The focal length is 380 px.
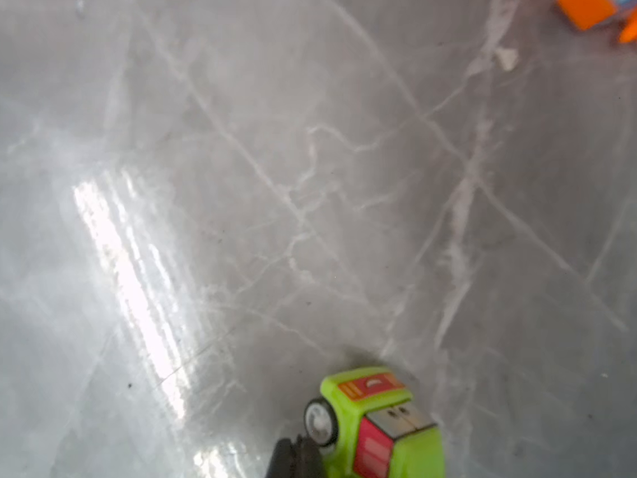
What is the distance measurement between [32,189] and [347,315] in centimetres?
9.9

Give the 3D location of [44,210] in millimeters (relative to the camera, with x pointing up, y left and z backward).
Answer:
(8, 80, -105)

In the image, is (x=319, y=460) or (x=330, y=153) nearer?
(x=319, y=460)

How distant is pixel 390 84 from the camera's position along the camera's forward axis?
0.115 metres

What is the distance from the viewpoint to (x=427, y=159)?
0.388 feet

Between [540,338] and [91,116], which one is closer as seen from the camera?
[91,116]

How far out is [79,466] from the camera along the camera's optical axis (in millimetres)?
111

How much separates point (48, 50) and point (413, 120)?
0.107m

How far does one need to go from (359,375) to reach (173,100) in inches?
3.67

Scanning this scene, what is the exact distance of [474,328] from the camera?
12.4 centimetres

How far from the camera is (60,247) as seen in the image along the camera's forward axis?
106 mm

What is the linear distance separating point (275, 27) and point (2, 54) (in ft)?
0.255

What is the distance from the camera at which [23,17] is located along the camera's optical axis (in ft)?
0.333

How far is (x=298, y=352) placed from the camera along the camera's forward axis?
117mm

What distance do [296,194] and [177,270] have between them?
42 millimetres

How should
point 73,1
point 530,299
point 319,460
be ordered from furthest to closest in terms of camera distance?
point 530,299 → point 73,1 → point 319,460

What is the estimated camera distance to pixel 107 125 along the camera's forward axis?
10.6cm

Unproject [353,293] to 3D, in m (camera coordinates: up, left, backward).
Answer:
(-0.016, -0.010, -0.118)

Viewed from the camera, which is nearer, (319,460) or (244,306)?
(319,460)

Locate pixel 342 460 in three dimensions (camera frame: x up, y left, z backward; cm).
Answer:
(-5.4, -0.6, -9.8)

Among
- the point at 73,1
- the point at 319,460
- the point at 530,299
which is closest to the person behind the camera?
the point at 319,460

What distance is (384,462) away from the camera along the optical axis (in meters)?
0.090
